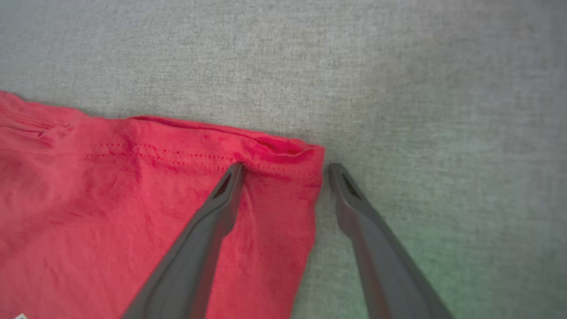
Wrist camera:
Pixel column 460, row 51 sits 9.6 cm from the camera.
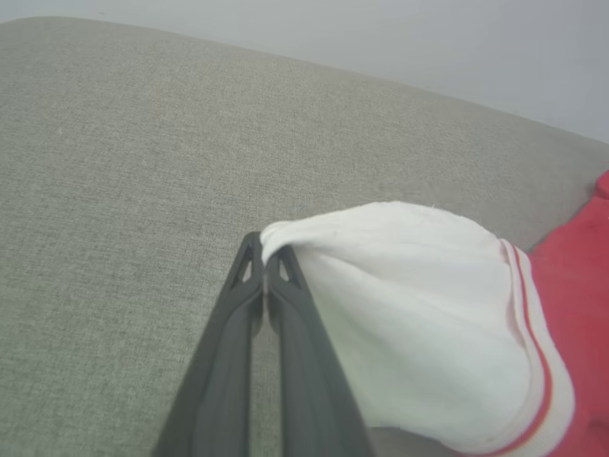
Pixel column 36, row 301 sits 13.7 cm from the camera.
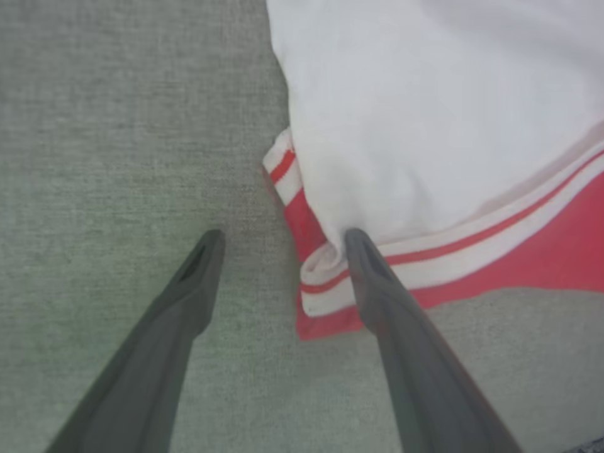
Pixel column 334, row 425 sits 13.2 cm from the camera.
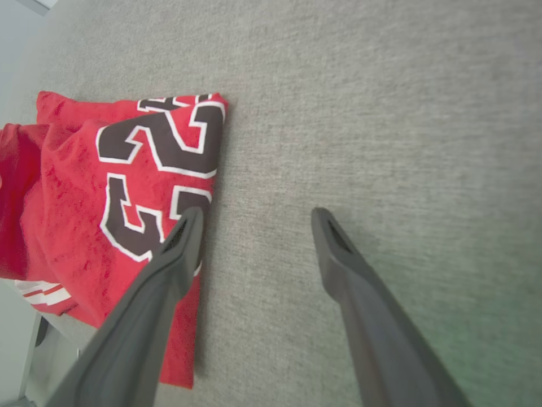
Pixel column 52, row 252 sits 16.6 cm from the camera.
